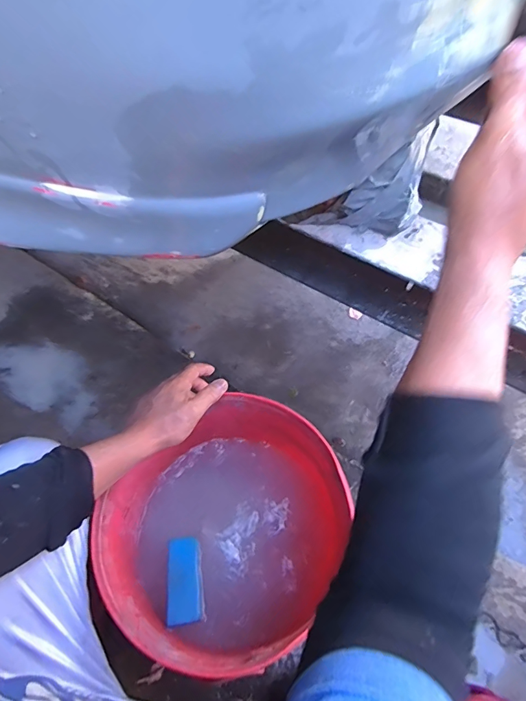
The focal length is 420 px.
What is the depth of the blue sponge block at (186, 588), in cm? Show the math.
Edges: (185, 537), (184, 625)
Real size: about 12.0 cm
Size in pixels = sqrt((185 - 184)^2 + (625 - 537)^2) = 88 px
Depth = focal length * real size / size in pixels = 420 * 12.0 / 88 = 57.3 cm
